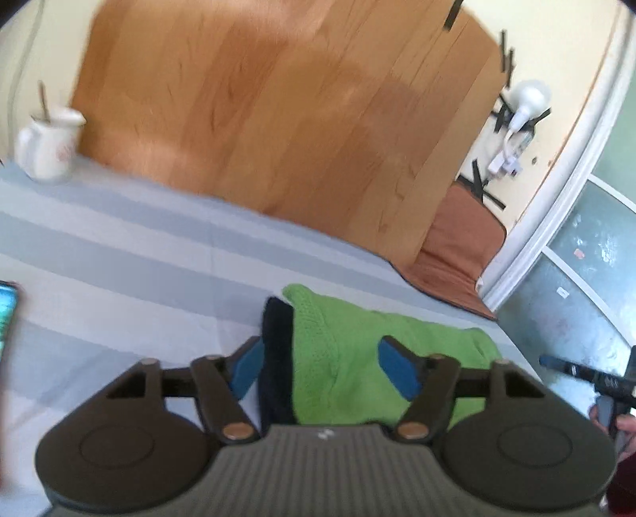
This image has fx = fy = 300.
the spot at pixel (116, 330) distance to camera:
18.5 cm
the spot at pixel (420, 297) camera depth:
56.3 cm
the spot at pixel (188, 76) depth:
34.4 cm
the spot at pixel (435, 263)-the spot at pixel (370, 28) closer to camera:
the spot at pixel (370, 28)
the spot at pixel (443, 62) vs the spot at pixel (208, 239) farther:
the spot at pixel (443, 62)
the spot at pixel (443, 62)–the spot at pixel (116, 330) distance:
64.6 cm
